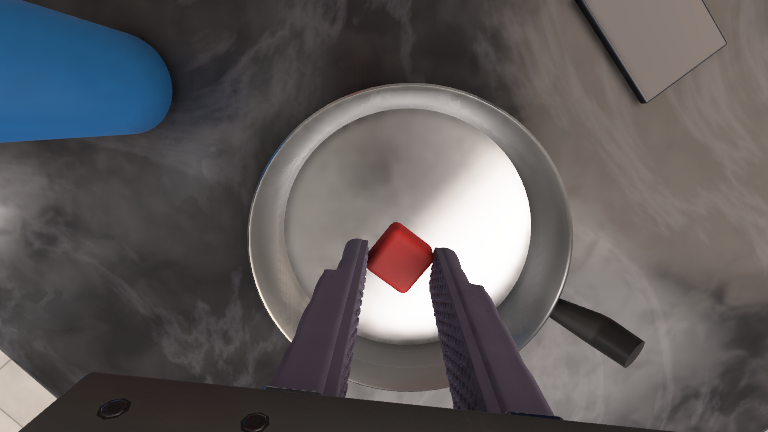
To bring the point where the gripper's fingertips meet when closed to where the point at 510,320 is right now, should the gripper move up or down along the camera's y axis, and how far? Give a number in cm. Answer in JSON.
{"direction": "down", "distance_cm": 5.4}

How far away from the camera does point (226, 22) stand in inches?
10.65

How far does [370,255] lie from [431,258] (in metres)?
0.032

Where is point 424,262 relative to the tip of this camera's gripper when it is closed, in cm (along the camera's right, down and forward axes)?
(1.3, -0.2, -0.8)

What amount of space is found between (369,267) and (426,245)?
1.30 inches

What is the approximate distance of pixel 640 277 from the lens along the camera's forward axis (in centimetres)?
30.9

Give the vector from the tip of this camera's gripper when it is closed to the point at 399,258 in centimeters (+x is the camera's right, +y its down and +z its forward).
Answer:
(0.0, -0.4, -0.8)

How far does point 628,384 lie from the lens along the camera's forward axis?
0.334m

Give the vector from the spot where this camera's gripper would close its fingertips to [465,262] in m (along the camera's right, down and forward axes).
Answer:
(0.056, 0.011, 0.098)

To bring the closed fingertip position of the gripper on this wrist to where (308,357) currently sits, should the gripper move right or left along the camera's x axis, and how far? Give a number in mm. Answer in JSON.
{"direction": "left", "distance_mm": 28}

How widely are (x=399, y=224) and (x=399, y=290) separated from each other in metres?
0.035

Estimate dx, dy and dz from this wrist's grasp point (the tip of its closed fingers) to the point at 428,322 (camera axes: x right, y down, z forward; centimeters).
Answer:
(2.9, 6.2, 11.2)

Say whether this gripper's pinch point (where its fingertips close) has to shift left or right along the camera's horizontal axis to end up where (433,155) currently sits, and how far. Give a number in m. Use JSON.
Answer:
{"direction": "right", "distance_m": 0.028}

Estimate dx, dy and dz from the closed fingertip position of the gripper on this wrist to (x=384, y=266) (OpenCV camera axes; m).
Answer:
(-0.008, 0.000, -0.007)

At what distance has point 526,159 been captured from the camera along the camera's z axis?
264 mm

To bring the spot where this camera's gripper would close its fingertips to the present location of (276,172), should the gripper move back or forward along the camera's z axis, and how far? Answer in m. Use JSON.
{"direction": "forward", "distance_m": 0.054}

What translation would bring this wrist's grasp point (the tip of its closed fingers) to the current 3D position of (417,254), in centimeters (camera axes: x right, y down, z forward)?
(0.9, -0.6, -0.9)

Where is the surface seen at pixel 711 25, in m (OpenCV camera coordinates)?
(0.217, -0.126, 0.255)

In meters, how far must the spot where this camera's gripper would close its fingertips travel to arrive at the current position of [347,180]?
0.106

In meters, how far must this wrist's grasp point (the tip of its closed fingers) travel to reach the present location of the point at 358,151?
0.111
